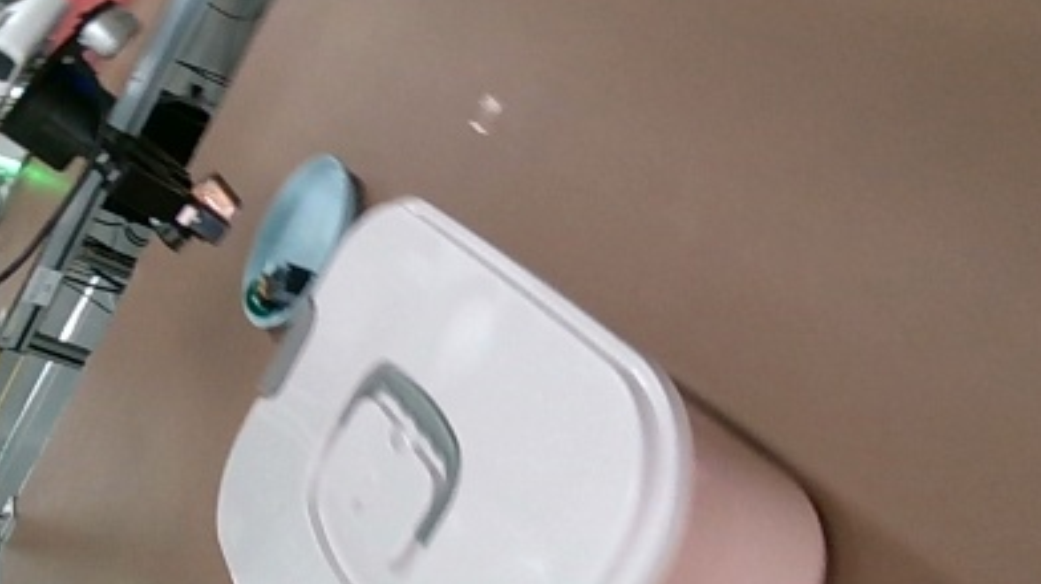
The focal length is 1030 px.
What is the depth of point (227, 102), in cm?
144.8
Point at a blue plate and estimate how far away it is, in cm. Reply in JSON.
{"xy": [314, 208], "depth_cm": 102.3}
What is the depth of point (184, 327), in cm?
124.1
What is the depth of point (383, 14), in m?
1.119
